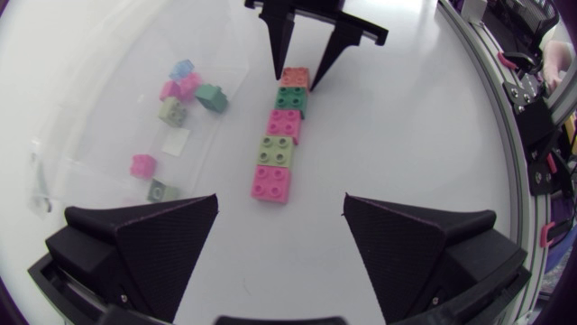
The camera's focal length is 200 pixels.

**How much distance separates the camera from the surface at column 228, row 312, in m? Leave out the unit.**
0.16

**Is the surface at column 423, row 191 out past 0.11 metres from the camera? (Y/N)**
Y

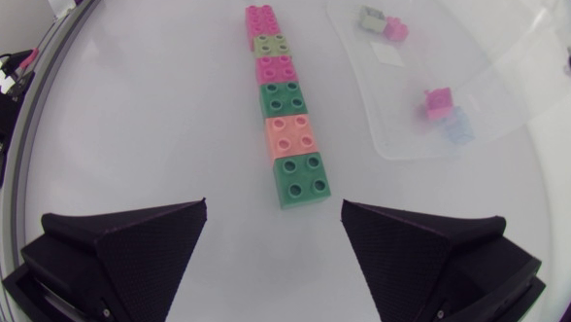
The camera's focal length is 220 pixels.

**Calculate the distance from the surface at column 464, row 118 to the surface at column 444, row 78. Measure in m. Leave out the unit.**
0.07

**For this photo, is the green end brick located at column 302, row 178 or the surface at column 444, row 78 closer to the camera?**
green end brick located at column 302, row 178

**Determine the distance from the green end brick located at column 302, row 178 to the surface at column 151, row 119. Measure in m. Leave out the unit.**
0.14

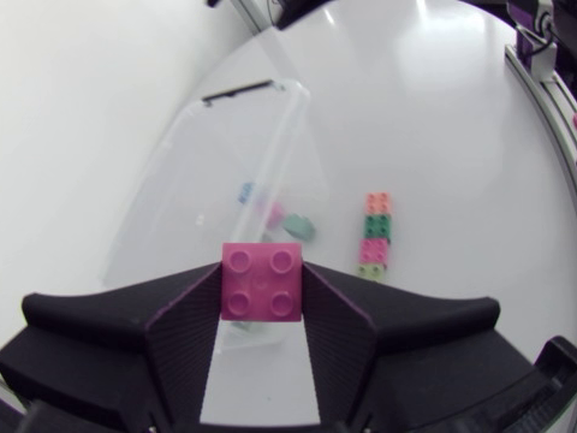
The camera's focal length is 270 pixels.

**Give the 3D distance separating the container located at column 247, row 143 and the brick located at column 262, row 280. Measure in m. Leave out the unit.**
0.31

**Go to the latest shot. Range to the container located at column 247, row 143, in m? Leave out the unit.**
0.38

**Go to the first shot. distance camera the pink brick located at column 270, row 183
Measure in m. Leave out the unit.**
0.19

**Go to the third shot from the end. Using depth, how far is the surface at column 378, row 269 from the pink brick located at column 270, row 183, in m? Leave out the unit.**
0.13

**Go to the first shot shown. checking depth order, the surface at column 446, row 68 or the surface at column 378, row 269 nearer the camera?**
surface at column 378, row 269

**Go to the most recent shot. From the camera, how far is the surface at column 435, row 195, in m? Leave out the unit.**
0.32

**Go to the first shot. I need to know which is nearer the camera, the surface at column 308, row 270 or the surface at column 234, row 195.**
surface at column 308, row 270

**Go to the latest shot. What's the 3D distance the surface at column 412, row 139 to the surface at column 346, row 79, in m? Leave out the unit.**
0.21

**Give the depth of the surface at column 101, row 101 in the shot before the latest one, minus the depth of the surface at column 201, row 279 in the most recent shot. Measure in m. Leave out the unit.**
0.09

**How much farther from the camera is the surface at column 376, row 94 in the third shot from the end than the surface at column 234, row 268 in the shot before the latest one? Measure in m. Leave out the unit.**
0.09

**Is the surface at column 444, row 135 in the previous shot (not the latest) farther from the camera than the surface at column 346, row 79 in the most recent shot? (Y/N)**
N

